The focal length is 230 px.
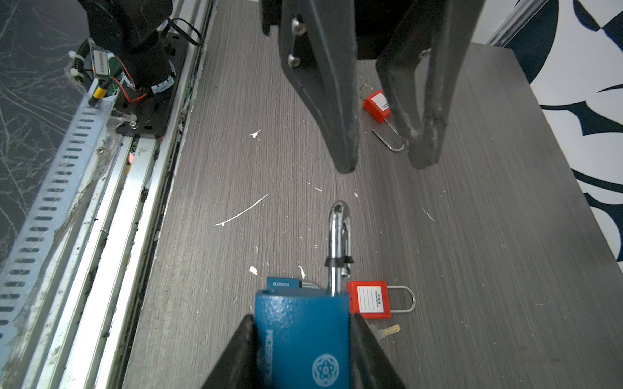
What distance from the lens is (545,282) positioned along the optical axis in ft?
1.185

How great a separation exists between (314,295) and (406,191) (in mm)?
322

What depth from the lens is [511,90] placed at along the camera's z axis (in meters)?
0.535

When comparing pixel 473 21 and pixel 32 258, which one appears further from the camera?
pixel 32 258

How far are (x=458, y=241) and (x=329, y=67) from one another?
1.181 ft

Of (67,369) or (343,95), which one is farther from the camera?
(67,369)

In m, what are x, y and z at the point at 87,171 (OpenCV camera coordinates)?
(-0.282, -0.027, 0.278)

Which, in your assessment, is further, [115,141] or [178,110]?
[178,110]

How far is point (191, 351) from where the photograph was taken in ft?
0.781

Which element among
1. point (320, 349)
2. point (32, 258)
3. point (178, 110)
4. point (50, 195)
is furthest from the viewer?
point (178, 110)

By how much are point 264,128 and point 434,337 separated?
358 millimetres

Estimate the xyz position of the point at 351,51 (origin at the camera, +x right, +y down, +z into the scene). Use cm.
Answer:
(1.5, -5.1, 8.7)

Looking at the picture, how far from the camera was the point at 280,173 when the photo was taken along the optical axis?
0.339m

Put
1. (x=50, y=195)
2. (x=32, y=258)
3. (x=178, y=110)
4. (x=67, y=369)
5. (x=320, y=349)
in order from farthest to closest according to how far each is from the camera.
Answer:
1. (x=178, y=110)
2. (x=50, y=195)
3. (x=32, y=258)
4. (x=67, y=369)
5. (x=320, y=349)

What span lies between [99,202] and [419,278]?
42.1 centimetres

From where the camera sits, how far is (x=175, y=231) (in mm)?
280

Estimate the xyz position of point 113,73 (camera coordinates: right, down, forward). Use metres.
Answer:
(-0.307, -0.176, 0.343)

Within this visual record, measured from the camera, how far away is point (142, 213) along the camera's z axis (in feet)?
0.921

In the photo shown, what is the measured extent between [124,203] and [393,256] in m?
0.357

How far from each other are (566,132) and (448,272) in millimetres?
434

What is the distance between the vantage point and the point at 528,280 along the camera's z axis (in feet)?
1.168

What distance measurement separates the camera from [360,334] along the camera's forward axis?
0.262ft

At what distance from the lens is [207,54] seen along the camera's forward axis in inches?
15.70
